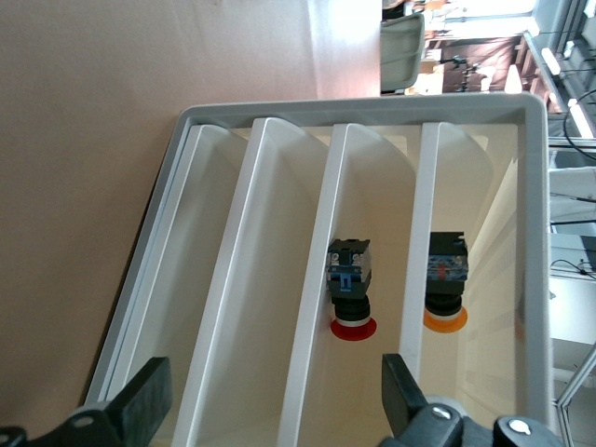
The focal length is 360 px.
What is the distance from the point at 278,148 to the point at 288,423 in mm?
215

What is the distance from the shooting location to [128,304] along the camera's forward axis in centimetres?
27.7

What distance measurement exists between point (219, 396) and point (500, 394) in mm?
195

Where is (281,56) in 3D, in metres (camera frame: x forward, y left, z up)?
(0.523, 0.028, 0.249)

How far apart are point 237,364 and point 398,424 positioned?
0.186 metres

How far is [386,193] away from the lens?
1.190 feet

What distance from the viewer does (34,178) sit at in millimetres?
214

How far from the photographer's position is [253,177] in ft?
0.927

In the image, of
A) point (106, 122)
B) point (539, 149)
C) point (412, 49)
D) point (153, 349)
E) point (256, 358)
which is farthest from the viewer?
point (412, 49)

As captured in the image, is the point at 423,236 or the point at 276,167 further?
the point at 276,167

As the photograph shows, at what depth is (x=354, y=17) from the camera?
2.968 feet

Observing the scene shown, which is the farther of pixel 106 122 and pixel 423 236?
pixel 106 122

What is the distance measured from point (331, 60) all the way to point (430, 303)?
0.631 metres

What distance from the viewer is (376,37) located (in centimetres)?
122.1

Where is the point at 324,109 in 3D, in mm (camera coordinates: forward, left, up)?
(280, -18, 92)

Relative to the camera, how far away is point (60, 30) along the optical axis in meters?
0.219

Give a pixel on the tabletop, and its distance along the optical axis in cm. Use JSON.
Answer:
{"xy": [84, 233], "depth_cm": 25.0}

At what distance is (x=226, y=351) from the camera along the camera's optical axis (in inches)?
10.61
